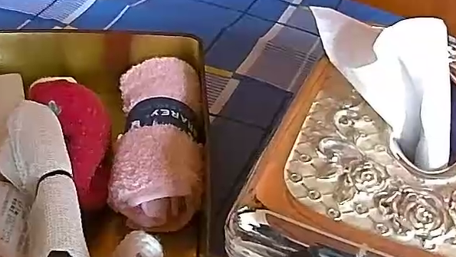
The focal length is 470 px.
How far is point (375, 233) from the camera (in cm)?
13.6
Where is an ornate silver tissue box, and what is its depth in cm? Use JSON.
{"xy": [411, 182], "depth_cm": 14.7}
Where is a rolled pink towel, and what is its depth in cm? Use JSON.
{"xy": [162, 140], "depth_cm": 25.6}
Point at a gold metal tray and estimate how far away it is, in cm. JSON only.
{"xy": [201, 136], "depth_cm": 27.1}
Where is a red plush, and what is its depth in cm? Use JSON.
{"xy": [78, 129], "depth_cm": 26.0}
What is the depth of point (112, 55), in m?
0.330
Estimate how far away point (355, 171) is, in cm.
15.3
